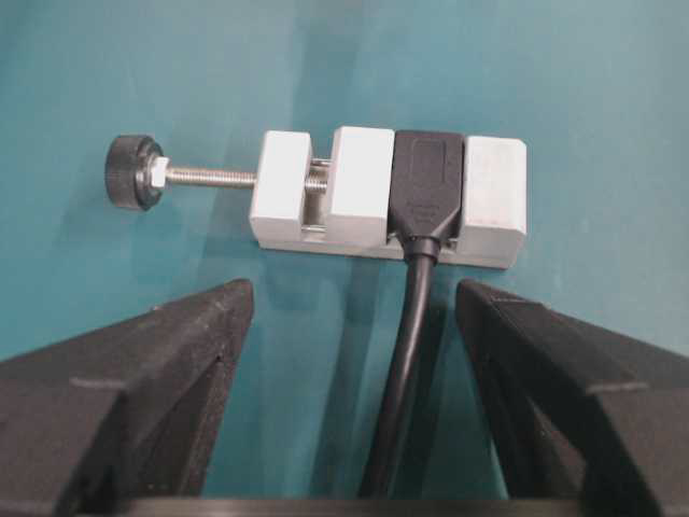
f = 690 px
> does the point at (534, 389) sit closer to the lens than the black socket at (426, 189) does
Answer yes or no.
yes
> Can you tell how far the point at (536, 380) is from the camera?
I'd estimate 4.5 inches.
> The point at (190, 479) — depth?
It's about 5.0 inches away.
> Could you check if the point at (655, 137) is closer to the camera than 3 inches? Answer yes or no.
no
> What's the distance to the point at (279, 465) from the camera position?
The depth is 6.1 inches.
